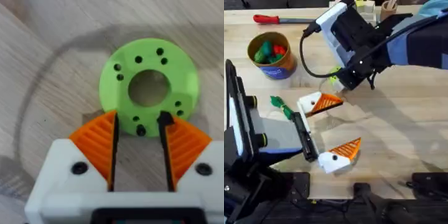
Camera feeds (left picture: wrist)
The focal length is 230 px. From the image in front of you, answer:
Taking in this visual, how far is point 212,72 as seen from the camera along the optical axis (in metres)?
0.206

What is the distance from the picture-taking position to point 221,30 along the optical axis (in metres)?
0.196

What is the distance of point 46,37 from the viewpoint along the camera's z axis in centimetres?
20.7

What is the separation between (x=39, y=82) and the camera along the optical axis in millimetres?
218

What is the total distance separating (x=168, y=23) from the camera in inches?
7.78

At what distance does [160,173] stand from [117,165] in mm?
45

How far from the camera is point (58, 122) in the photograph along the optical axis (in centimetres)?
22.7

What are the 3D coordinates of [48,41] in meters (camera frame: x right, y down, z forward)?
(-0.055, -0.062, 0.208)

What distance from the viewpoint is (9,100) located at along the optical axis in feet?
0.736

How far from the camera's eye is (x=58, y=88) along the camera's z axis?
0.717ft

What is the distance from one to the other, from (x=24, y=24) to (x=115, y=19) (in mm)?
79

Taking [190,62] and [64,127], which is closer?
[190,62]

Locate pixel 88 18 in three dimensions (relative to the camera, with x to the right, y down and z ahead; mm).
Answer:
(-20, -82, 201)

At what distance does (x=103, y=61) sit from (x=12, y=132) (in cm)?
11.2

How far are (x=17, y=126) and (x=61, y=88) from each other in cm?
5.8

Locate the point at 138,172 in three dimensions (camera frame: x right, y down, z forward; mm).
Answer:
(28, 63, 236)

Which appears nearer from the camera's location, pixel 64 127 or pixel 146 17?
pixel 146 17

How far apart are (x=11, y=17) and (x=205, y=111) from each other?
0.195m

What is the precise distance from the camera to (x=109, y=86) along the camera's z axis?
20.3cm

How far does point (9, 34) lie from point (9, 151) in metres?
0.111
